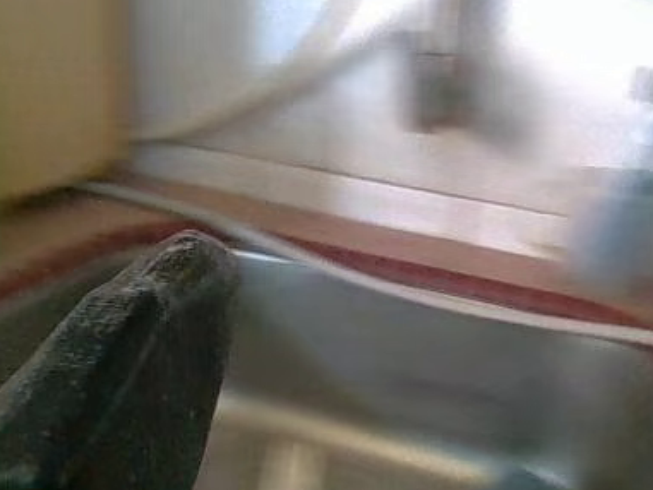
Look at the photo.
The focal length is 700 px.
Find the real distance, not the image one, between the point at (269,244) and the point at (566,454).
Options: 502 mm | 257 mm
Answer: 257 mm
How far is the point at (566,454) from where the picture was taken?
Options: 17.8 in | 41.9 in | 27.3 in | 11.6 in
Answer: 17.8 in
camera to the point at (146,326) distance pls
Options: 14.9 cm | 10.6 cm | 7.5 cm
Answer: 7.5 cm
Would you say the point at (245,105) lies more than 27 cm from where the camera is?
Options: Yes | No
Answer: Yes
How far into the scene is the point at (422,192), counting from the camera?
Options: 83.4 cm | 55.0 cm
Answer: 55.0 cm
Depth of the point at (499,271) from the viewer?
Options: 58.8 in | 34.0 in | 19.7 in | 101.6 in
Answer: 19.7 in
